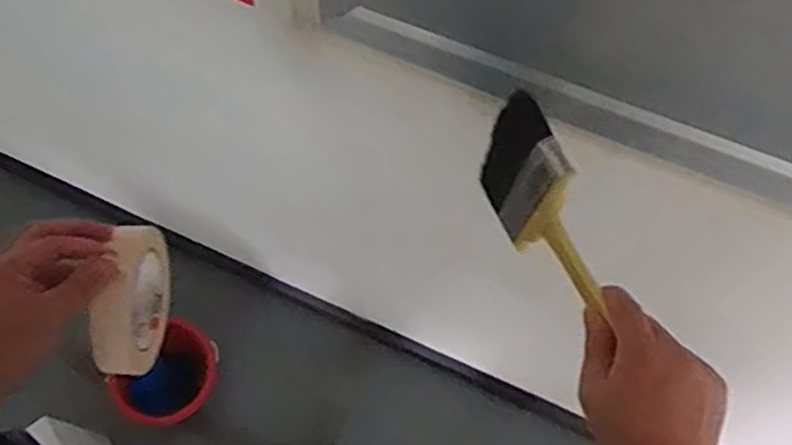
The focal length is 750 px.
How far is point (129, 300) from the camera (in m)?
0.573
